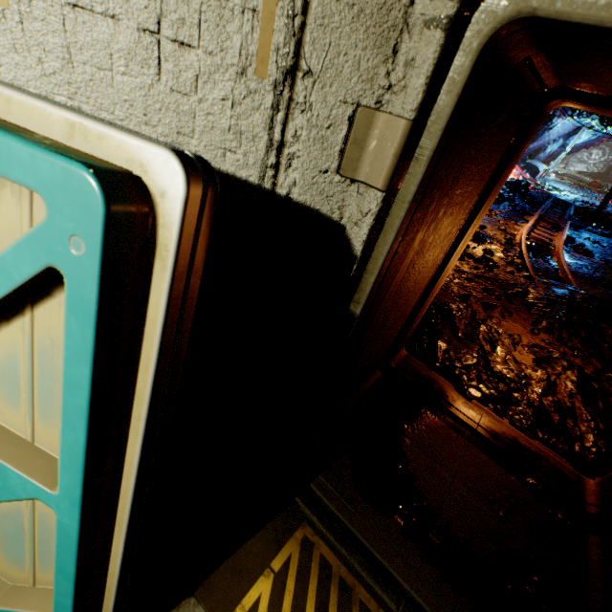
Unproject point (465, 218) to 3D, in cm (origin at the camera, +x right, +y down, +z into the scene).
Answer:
(111, -61, 214)

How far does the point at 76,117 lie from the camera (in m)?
0.60

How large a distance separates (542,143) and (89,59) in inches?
1047

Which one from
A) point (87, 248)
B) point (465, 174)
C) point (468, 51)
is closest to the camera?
point (87, 248)

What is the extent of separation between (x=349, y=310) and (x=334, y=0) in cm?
95

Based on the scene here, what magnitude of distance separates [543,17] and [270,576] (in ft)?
8.07

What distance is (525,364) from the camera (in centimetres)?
360

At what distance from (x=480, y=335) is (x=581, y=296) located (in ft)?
10.1

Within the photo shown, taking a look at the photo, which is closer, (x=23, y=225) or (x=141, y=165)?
(x=141, y=165)

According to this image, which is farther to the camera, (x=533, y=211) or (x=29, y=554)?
(x=533, y=211)

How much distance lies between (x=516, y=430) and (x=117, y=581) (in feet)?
10.3

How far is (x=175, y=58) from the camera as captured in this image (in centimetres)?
80

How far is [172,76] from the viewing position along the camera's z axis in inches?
32.5

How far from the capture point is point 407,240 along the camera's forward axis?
121 cm

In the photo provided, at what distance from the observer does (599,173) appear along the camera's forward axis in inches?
1196

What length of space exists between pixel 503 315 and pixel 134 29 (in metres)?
4.86

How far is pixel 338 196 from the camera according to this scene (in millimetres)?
987

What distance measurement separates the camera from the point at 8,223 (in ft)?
2.26

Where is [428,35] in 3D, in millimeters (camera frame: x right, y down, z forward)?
(292, -641, 727)

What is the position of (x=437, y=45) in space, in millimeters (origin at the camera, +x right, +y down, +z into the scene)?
(311, -615, 723)

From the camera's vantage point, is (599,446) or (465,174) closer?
(465,174)

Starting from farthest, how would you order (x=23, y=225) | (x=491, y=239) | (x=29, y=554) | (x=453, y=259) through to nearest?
1. (x=491, y=239)
2. (x=453, y=259)
3. (x=29, y=554)
4. (x=23, y=225)

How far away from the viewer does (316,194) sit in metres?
0.99
